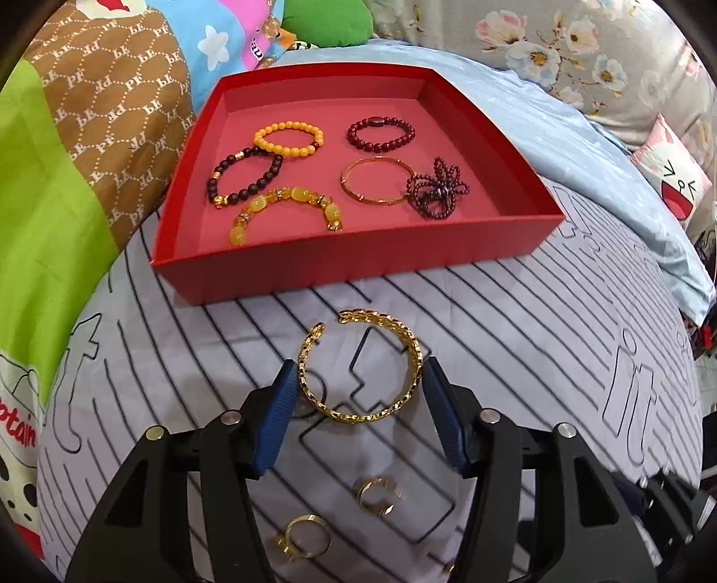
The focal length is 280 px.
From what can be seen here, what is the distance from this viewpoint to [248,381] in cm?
11.9

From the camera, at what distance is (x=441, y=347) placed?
13.9cm

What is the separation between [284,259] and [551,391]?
0.17 metres

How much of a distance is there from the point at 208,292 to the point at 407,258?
0.11 metres

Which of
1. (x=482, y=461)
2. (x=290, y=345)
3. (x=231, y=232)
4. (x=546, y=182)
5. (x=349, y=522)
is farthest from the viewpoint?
(x=546, y=182)

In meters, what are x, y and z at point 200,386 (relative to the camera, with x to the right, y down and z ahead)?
(-0.077, 0.046, 0.114)

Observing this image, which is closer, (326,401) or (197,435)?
(197,435)

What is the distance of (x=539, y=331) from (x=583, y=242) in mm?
155

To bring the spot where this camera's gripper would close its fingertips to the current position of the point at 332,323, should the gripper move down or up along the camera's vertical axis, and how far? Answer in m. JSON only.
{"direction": "up", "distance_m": 0.019}

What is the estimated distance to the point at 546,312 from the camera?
0.518 feet

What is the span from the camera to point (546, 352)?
0.462 ft

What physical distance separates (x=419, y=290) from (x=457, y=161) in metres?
0.15

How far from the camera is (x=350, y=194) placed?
7.37 inches

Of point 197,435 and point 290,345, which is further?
point 290,345

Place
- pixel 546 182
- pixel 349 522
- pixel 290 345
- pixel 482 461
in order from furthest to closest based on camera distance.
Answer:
pixel 546 182
pixel 290 345
pixel 349 522
pixel 482 461

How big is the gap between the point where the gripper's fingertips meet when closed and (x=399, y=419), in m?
0.03

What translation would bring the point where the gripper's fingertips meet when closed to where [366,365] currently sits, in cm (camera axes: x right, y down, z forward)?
(0.5, 0.1, 0.0)

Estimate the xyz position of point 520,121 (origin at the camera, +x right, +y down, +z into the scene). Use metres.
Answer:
(0.263, -0.277, 0.327)

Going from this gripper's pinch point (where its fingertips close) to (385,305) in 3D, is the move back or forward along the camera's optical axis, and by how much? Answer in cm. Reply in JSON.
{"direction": "forward", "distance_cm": 2.0}

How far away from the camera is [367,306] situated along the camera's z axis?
14.9 centimetres

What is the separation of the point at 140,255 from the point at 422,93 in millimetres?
337

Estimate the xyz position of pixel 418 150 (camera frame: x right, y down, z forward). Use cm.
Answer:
(5.5, -12.8, 22.3)

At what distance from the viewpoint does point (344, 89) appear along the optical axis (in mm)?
249

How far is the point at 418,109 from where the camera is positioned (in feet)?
0.86

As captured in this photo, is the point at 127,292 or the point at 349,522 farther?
the point at 127,292

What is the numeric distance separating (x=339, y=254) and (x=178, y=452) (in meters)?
0.11

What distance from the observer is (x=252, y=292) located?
142 mm
